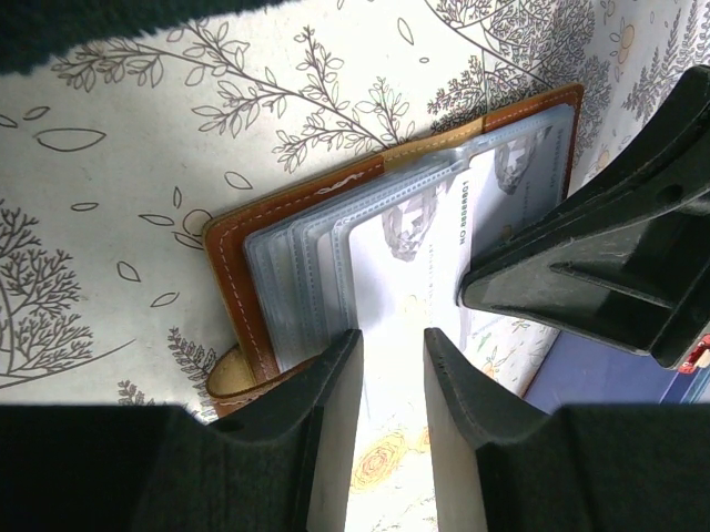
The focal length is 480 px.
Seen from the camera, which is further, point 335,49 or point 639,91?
point 639,91

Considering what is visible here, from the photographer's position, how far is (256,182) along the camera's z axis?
125 millimetres

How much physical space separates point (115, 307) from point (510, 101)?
0.145m

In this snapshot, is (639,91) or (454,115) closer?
(454,115)

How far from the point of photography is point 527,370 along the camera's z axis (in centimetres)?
30.1

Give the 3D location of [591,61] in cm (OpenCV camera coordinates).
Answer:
(10.0, -8.7, 19.3)

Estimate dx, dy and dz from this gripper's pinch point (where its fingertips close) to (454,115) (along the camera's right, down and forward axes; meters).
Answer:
(0.022, -0.071, 0.009)

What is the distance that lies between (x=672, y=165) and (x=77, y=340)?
183 mm

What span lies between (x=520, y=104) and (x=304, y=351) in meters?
0.117

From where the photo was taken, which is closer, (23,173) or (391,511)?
(23,173)

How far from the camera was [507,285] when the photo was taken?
0.174 m

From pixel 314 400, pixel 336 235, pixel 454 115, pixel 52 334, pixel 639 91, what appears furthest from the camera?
pixel 639 91

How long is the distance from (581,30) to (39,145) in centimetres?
18.5

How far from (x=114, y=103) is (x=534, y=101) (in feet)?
0.460

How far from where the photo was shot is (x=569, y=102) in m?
0.186

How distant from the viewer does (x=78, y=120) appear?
0.096 metres

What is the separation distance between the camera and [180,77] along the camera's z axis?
10.3 cm

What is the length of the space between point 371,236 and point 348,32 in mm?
55

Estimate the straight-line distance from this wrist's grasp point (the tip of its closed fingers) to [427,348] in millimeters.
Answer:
27

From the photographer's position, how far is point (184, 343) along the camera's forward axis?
133 mm

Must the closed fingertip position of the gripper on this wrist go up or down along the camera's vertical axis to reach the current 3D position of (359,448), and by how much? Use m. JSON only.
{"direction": "down", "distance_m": 0.061}

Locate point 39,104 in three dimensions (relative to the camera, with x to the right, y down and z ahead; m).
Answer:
(-0.057, -0.029, 0.092)

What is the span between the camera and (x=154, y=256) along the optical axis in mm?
117

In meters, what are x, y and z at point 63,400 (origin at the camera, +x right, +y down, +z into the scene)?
(-0.069, 0.032, 0.119)

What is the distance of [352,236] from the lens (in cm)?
13.7

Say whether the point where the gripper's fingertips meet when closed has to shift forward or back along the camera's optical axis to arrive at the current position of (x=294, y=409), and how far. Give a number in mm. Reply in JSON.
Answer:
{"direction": "back", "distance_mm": 66}

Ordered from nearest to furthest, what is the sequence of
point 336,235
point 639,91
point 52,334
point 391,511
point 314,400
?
point 314,400 < point 52,334 < point 336,235 < point 639,91 < point 391,511
